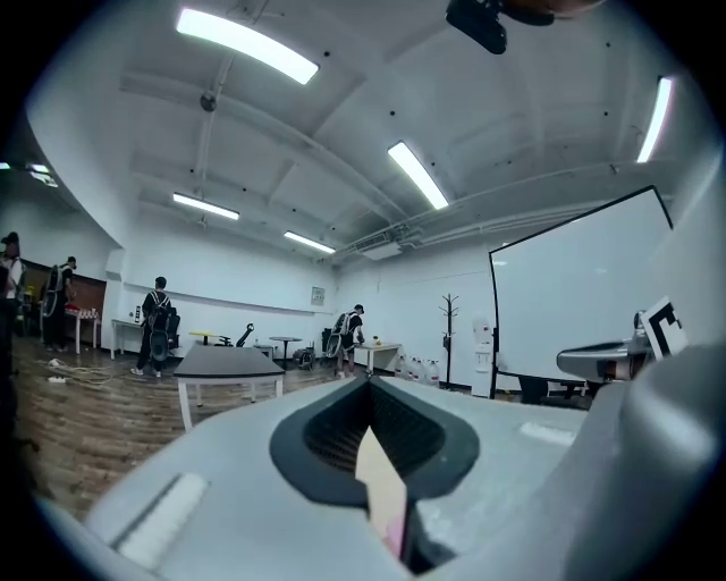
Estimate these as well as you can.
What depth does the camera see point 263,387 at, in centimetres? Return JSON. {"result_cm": 239.5}
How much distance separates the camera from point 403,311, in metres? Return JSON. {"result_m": 3.733}
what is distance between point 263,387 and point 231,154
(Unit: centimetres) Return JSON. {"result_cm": 373.4}
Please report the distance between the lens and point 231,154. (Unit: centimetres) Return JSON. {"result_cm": 176.8}
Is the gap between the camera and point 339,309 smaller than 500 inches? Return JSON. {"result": true}
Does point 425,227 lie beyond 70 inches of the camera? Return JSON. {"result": true}
